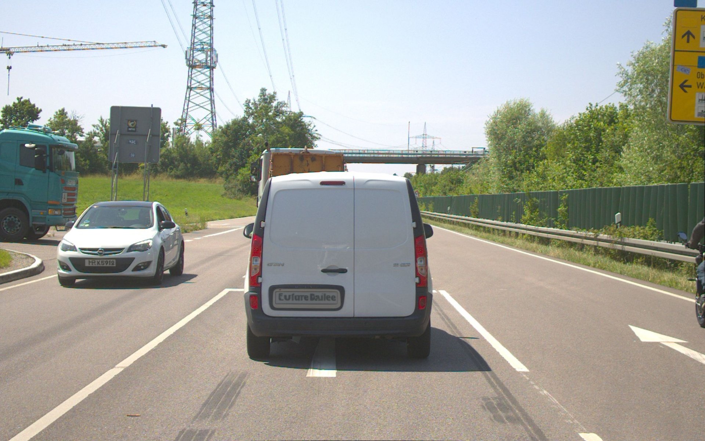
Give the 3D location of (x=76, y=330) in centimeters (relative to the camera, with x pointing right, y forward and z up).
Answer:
(-314, 1445, -131)

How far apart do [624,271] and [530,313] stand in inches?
439

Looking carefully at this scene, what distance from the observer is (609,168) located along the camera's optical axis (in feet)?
148

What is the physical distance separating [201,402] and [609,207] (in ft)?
84.6

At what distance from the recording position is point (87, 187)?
39489mm

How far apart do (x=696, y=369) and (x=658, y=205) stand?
57.0 ft

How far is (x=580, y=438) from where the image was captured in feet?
26.6

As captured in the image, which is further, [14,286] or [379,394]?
[14,286]

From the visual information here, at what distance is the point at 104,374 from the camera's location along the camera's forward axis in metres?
10.9

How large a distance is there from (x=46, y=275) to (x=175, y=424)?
666 inches

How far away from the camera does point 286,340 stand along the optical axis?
38.7 feet

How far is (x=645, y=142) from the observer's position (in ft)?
128

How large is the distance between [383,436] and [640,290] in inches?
557

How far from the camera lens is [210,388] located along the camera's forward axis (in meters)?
10.1

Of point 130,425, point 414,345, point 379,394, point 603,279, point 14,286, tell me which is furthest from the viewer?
point 603,279

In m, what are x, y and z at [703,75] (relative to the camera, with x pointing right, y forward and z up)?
(7.65, 27.26, 3.02)

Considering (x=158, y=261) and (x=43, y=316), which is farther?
(x=158, y=261)

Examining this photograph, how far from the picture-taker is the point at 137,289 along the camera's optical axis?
2063 centimetres

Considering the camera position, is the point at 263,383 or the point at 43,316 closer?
the point at 263,383

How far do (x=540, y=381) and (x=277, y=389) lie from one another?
224cm

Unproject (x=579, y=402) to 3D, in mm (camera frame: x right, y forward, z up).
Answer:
(1744, 9571, -1408)

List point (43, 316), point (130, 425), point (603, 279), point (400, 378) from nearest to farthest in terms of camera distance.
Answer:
point (130, 425)
point (400, 378)
point (43, 316)
point (603, 279)

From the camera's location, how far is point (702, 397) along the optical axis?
9958 millimetres
